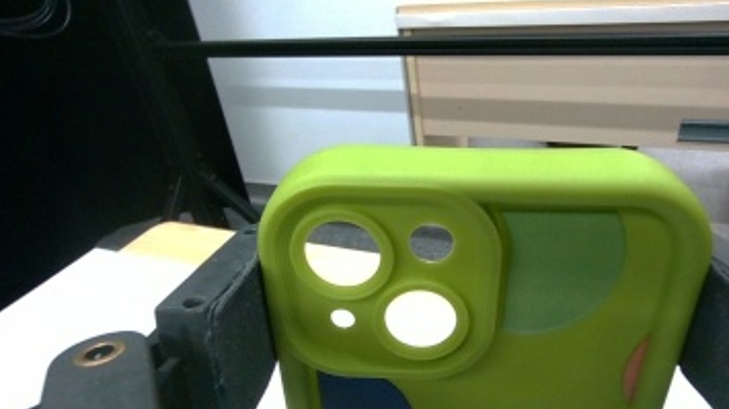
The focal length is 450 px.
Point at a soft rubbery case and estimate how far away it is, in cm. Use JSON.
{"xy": [491, 352], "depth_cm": 8.3}
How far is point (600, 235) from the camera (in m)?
0.07
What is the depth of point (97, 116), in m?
1.34
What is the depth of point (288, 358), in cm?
8.4
